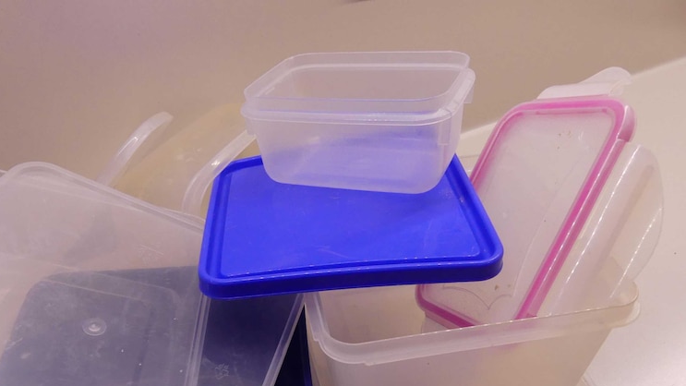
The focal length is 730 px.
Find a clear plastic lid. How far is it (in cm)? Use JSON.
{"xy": [535, 200], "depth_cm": 41.4}
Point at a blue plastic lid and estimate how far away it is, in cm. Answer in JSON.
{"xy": [340, 235], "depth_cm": 40.0}
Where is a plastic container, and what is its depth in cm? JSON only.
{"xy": [452, 358], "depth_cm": 38.9}
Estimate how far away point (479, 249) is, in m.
0.374
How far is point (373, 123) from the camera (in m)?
0.401
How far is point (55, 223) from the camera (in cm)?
47.7
